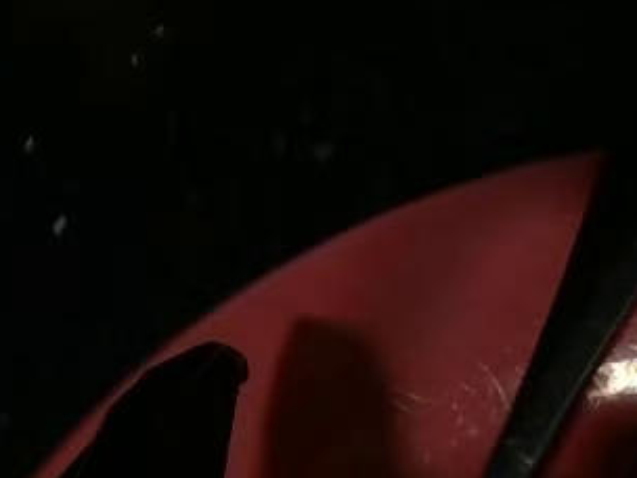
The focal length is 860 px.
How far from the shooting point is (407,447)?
0.122 metres

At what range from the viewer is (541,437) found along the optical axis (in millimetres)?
108

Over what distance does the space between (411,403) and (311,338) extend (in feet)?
0.058

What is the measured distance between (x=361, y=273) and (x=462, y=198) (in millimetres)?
19

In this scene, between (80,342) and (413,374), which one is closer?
(413,374)

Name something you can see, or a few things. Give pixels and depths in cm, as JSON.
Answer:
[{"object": "thin metal utensil", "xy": [552, 405], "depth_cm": 10.6}]

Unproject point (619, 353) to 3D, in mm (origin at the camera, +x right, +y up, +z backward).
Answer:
(40, -15, -110)

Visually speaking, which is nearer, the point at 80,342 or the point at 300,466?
the point at 300,466

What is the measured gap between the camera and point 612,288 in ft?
0.364

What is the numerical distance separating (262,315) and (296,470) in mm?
23

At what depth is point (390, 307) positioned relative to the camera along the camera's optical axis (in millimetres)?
125

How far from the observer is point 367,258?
0.127m

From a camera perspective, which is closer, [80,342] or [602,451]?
[602,451]

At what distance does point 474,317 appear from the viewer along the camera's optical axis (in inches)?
4.76

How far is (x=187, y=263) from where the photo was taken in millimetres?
182

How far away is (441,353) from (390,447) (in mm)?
16

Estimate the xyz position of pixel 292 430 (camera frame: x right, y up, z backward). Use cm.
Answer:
(-0.4, -2.8, -12.5)

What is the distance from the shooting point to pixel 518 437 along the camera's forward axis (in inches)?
4.43
